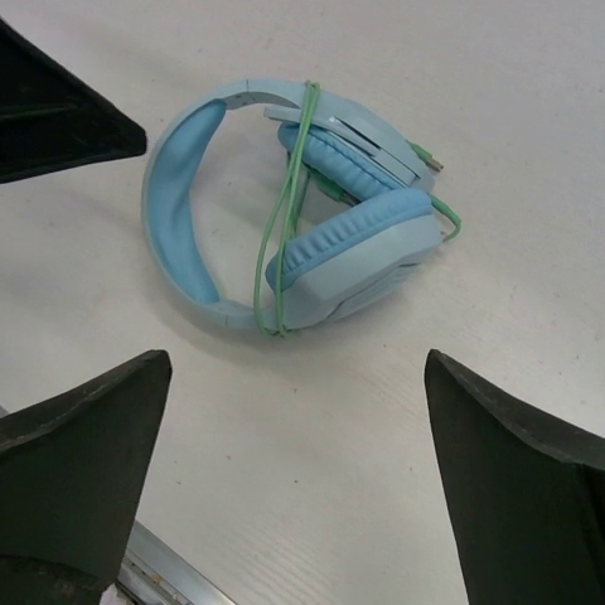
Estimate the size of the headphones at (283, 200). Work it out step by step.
True size ≈ 19.3 cm
Opposite edges: (157, 264), (406, 139)
Apparent size = √((406 - 157)² + (264 - 139)²) = 279 px
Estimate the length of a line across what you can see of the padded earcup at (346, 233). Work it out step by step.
True size ≈ 9.7 cm
Opposite edges: (283, 266), (425, 193)
Apparent size = √((425 - 283)² + (266 - 193)²) = 160 px
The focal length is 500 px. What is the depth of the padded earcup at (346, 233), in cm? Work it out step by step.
Depth = focal length · true size / apparent size = 500 · 9.7 / 160 = 30.3 cm
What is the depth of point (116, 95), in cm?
45.2
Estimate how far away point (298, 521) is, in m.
0.329
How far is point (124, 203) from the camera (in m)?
0.416
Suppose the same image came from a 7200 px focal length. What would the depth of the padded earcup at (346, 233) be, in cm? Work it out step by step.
Depth = focal length · true size / apparent size = 7200 · 9.7 / 160 = 436.5 cm
